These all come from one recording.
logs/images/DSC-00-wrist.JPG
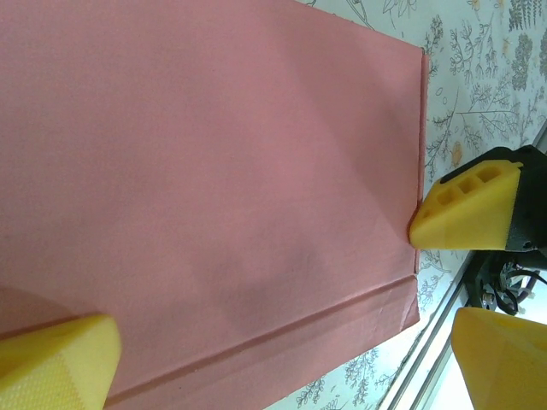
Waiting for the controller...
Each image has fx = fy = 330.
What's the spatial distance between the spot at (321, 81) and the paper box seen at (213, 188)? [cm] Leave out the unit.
6

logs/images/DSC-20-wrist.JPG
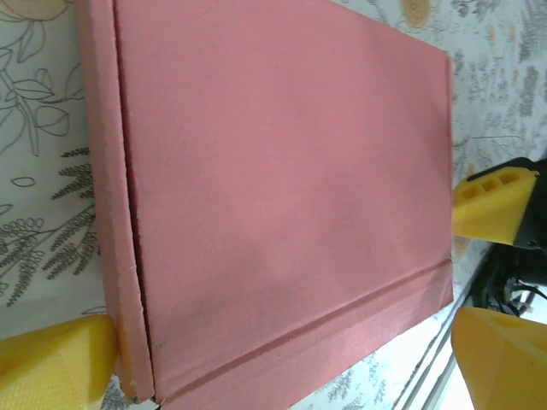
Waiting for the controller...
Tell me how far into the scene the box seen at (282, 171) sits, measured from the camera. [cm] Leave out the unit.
13

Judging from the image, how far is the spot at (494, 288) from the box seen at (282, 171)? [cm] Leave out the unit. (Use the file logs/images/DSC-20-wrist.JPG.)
33

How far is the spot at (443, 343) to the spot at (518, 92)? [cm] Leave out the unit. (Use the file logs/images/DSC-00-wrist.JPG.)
28

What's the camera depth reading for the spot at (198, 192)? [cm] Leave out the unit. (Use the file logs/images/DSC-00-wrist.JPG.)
11

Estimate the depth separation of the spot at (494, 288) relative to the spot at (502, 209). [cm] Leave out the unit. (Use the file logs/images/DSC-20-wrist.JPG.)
13

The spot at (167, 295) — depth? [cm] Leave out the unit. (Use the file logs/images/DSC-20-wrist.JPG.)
10

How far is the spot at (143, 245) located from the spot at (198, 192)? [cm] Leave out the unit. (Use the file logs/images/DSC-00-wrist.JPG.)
2

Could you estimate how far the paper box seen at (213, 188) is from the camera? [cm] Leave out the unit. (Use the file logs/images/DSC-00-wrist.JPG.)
11

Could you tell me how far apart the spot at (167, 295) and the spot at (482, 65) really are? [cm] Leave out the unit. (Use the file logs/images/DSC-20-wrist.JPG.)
33

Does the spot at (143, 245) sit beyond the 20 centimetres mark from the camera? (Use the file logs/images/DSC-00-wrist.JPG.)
nope

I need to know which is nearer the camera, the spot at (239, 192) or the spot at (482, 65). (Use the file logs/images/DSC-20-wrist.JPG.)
spot at (239, 192)

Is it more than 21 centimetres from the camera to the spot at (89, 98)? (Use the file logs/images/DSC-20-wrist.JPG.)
nope

